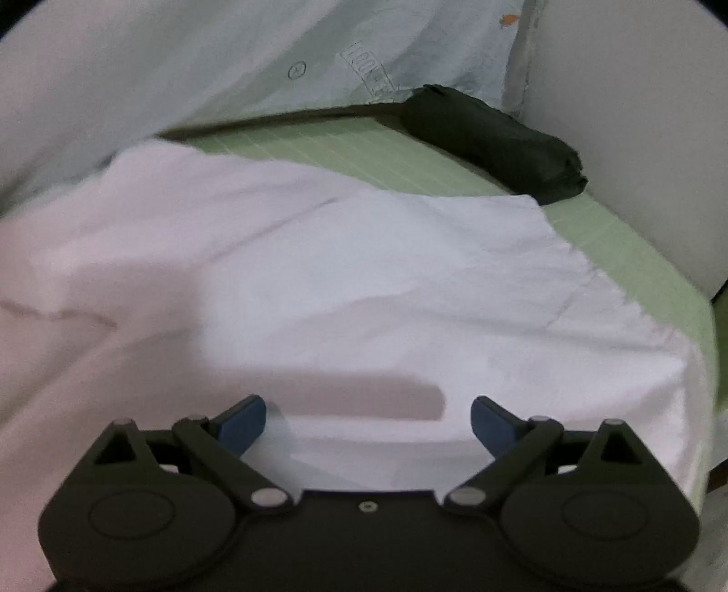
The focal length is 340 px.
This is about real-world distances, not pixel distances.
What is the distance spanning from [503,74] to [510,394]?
61.3cm

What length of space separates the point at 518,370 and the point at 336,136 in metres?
0.391

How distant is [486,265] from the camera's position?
0.781 ft

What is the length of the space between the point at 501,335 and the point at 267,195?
192 mm

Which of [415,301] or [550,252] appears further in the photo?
[550,252]

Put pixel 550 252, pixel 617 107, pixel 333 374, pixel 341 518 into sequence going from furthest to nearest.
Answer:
pixel 617 107 → pixel 550 252 → pixel 333 374 → pixel 341 518

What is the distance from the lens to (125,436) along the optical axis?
70 millimetres

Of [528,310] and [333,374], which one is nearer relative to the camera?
[333,374]

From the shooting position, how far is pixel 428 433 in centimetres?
15.0

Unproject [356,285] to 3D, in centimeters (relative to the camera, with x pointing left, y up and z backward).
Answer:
(0.9, 1.7, -19.4)

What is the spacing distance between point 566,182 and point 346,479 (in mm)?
487

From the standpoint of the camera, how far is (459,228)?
26.3 centimetres

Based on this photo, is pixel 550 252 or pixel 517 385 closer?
pixel 517 385

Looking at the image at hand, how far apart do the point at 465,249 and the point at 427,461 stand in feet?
0.522

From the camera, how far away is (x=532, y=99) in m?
0.495

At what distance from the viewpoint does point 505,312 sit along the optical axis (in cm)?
20.9

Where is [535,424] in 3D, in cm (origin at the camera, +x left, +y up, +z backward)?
(-4.7, -3.1, -8.5)

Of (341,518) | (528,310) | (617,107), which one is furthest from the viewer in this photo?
(617,107)

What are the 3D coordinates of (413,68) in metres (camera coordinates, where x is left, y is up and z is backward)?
(-0.065, 0.385, -0.422)

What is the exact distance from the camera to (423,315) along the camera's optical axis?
0.192 metres

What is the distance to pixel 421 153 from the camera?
0.416 meters

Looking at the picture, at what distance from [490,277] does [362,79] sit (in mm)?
387

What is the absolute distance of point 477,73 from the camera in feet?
1.521
